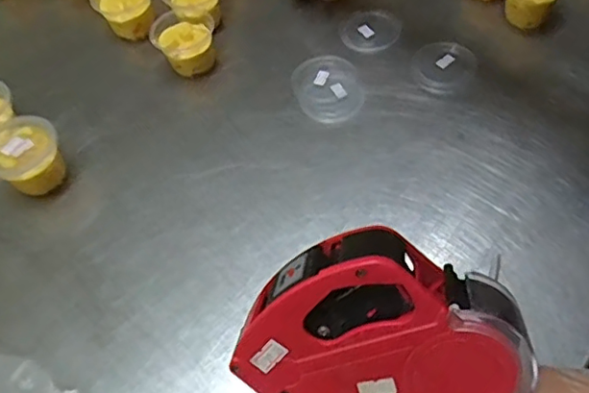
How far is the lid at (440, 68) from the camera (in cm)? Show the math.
Opposite edges: (411, 68), (477, 68)
True size ≈ 7.4 cm
Size in pixels = 477 − 411 = 66 px
Focal length ≈ 570 px
Distance from the camera = focal length × true size ÷ size in pixels = 570 × 7.4 ÷ 66 = 63.9 cm
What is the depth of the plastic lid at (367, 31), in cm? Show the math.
Opposite edges: (339, 31), (401, 31)
True size ≈ 7.5 cm
Size in pixels = 401 − 339 = 62 px
Distance from the camera = focal length × true size ÷ size in pixels = 570 × 7.5 ÷ 62 = 69.0 cm
